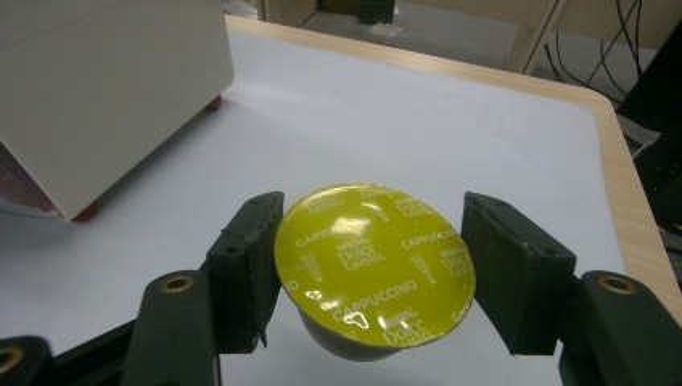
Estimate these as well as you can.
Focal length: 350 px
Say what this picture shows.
A robot gripper's dark jaws hold a coffee capsule with a shiny yellow-green lid over a white-covered table.
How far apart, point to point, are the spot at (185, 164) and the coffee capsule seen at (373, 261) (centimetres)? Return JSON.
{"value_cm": 19.2}
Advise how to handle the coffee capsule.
Grip it gently by its sides or rim so the lid isn't punctured and the body isn't crushed.
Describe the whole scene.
A table with a light wood edge is covered by a white sheet, and a dark two-jawed gripper holds a yellow-green-lidded capsule in the foreground. A pale, boxy object with reddish feet stands at the left. Dark cables hang in the background at the upper right.
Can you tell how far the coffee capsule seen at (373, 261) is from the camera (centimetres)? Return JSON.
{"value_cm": 8.6}
